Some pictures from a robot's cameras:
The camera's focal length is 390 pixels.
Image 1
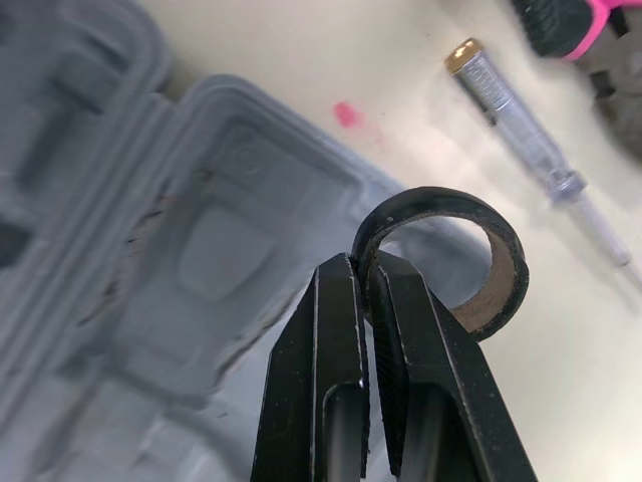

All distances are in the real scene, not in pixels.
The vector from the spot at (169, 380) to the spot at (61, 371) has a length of 34 millimetres.
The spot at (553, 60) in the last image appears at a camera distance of 137 millimetres.
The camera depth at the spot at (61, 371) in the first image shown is 128 millimetres.
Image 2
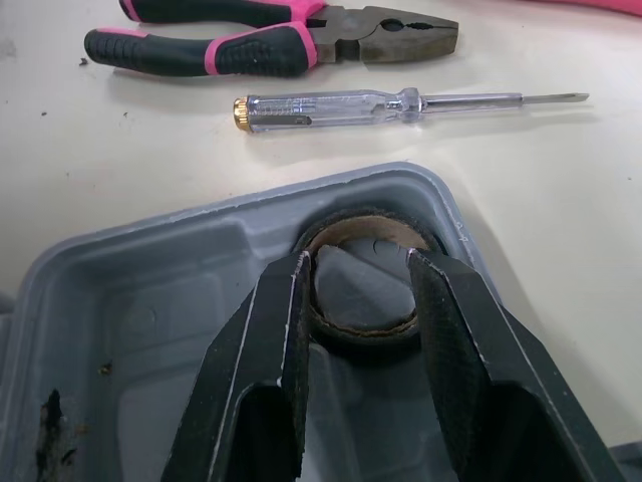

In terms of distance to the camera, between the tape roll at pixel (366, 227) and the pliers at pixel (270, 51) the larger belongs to the pliers.
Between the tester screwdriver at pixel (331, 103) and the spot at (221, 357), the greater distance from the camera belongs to the tester screwdriver at pixel (331, 103).
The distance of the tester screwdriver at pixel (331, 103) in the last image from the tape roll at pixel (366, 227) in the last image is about 58 millimetres.
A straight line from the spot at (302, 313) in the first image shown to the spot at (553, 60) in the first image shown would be 131 millimetres long.
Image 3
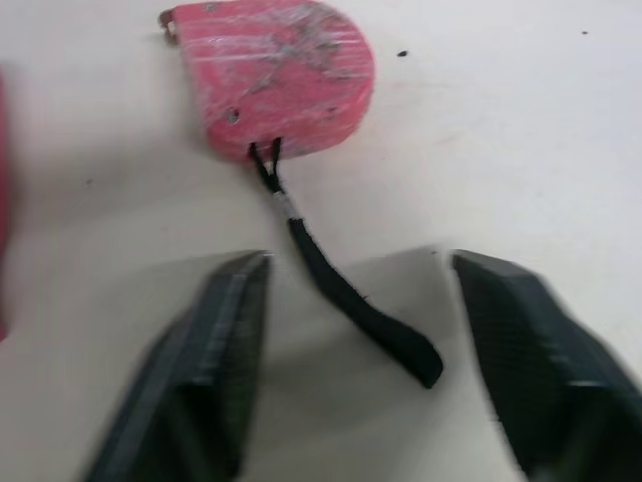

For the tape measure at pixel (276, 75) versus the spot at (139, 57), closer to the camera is the tape measure at pixel (276, 75).
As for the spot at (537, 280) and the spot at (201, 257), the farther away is the spot at (201, 257).
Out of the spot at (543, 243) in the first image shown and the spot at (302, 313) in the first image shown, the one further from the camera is the spot at (543, 243) in the first image shown.
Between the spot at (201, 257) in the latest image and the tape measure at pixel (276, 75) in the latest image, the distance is 60 millimetres.
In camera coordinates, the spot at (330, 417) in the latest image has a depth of 89 millimetres.
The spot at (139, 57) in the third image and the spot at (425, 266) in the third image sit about 126 millimetres from each other.
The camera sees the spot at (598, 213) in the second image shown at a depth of 123 millimetres.
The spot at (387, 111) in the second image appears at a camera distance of 144 millimetres.
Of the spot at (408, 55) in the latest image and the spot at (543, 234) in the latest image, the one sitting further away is the spot at (408, 55) in the latest image.
